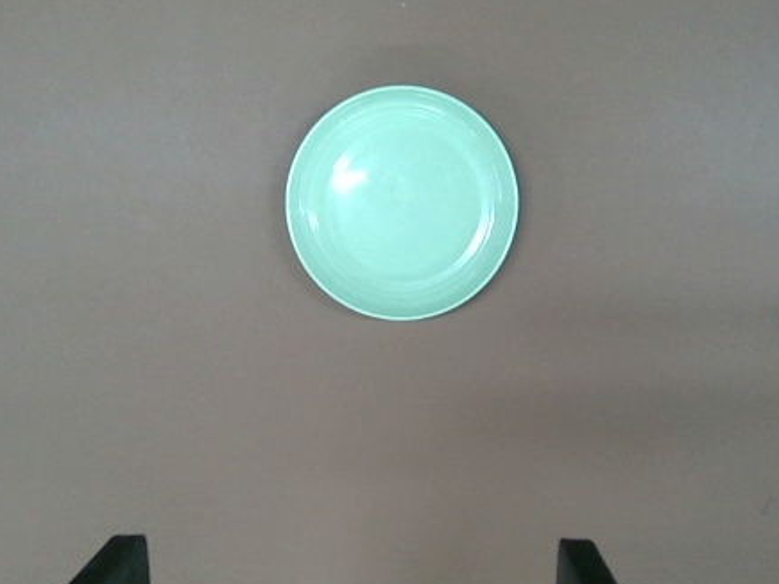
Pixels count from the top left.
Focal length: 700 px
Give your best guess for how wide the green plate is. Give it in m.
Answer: 0.200 m
